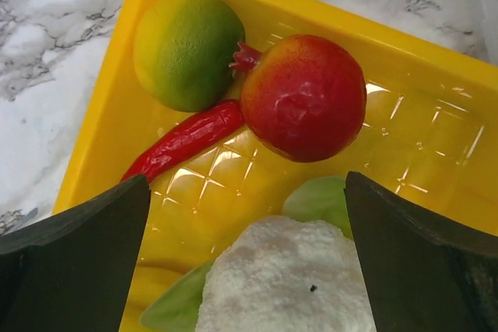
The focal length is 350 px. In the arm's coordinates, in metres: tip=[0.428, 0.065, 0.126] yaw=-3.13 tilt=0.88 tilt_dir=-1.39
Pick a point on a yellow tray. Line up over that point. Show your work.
Yellow tray: pixel (449, 138)
Spot straight below the gripper: (280, 161)
Gap right in the image ≈ 0.114 m
Gap up in the image ≈ 0.017 m
Image right, in the arm's axes = (cos(yaw), sin(yaw)) = (cos(-3.13), sin(-3.13)) = (-1.000, -0.012)
Image up, in the arm's axes = (-sin(yaw), cos(yaw)) = (0.012, -1.000)
Move = gap right · image right + gap up · image up = 0.114 · (-1.000, -0.012) + 0.017 · (0.012, -1.000) = (-0.114, -0.018) m
New position = tip + move = (0.428, 0.065) + (-0.114, -0.018) = (0.314, 0.047) m
Length of the move = √((-0.114)² + (-0.018)²) = 0.115 m
Lined up before moving (within 0.02 m)? 0.115 ≥ 0.02, so no
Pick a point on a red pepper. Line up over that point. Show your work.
Red pepper: pixel (211, 125)
Spot straight below the gripper: (280, 161)
Gap right in the image ≈ -0.041 m
Gap up in the image ≈ 0.026 m
Image right, in the arm's axes = (cos(yaw), sin(yaw)) = (cos(-3.13), sin(-3.13)) = (-1.000, -0.012)
Image up, in the arm's axes = (-sin(yaw), cos(yaw)) = (0.012, -1.000)
Move = gap right · image right + gap up · image up = -0.041 · (-1.000, -0.012) + 0.026 · (0.012, -1.000) = (0.041, -0.026) m
New position = tip + move = (0.428, 0.065) + (0.041, -0.026) = (0.469, 0.039) m
Length of the move = √(0.041² + (-0.026)²) = 0.049 m
Lined up before moving (within 0.02 m)? 0.049 ≥ 0.02, so no
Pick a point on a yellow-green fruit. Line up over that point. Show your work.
Yellow-green fruit: pixel (190, 34)
Spot straight below the gripper: (280, 161)
Gap right in the image ≈ -0.040 m
Gap up in the image ≈ 0.075 m
Image right, in the arm's axes = (cos(yaw), sin(yaw)) = (cos(-3.13), sin(-3.13)) = (-1.000, -0.012)
Image up, in the arm's axes = (-sin(yaw), cos(yaw)) = (0.012, -1.000)
Move = gap right · image right + gap up · image up = -0.040 · (-1.000, -0.012) + 0.075 · (0.012, -1.000) = (0.041, -0.075) m
New position = tip + move = (0.428, 0.065) + (0.041, -0.075) = (0.469, -0.010) m
Length of the move = √(0.041² + (-0.075)²) = 0.085 m
Lined up before moving (within 0.02 m)? 0.085 ≥ 0.02, so no
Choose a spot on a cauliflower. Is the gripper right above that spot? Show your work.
Cauliflower: pixel (286, 286)
Spot straight below the gripper: (280, 161)
Gap right in the image ≈ 0.013 m
Gap up in the image ≈ -0.058 m
Image right, in the arm's axes = (cos(yaw), sin(yaw)) = (cos(-3.13), sin(-3.13)) = (-1.000, -0.012)
Image up, in the arm's axes = (-sin(yaw), cos(yaw)) = (0.012, -1.000)
Move = gap right · image right + gap up · image up = 0.013 · (-1.000, -0.012) + (-0.058) · (0.012, -1.000) = (-0.014, 0.058) m
New position = tip + move = (0.428, 0.065) + (-0.014, 0.058) = (0.414, 0.123) m
Length of the move = √((-0.014)² + 0.058²) = 0.060 m
Lined up (within 0.02 m)? 0.060 ≥ 0.02, so no
